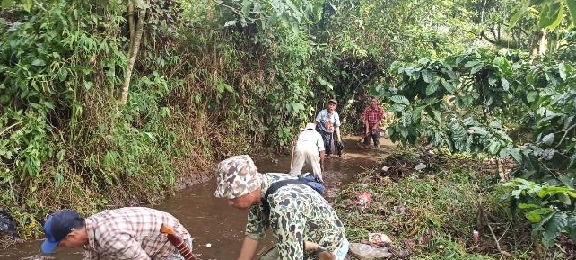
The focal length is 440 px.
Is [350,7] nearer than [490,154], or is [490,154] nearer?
[490,154]

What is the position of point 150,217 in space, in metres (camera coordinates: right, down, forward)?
(-0.80, 0.51, 2.57)

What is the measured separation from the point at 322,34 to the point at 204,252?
7391mm

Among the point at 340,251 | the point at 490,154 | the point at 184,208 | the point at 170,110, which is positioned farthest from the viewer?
the point at 170,110

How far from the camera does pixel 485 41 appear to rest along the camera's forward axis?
1816 cm

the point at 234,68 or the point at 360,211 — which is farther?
the point at 234,68

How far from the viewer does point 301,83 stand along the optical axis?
9425mm

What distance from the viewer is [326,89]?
10899mm

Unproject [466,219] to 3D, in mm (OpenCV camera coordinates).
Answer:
(1846, 921, 4568)

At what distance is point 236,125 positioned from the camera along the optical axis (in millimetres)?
8154

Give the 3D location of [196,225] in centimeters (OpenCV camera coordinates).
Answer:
(-110, 114, 530)

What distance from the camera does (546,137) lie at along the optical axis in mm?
4232

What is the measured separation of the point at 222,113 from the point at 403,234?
14.9ft

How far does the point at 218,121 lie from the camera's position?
807 centimetres

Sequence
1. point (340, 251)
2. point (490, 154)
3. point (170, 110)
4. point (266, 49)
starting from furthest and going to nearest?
1. point (266, 49)
2. point (170, 110)
3. point (490, 154)
4. point (340, 251)

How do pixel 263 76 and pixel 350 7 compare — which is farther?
pixel 350 7

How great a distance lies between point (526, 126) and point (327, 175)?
340 centimetres

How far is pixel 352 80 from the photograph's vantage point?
11.7m

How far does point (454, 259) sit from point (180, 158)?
173 inches

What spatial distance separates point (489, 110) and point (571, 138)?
5.34 ft

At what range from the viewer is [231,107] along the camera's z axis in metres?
8.13

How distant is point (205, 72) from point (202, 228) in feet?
10.5

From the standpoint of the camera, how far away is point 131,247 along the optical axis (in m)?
2.36
